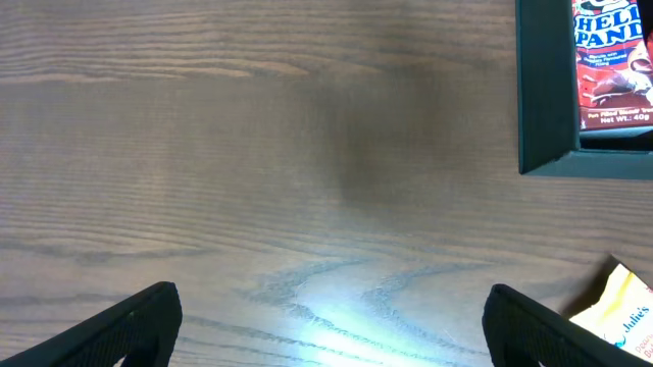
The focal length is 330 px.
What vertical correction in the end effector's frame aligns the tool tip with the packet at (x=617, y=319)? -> down: 0.129 m
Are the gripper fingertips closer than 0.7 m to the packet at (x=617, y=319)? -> yes
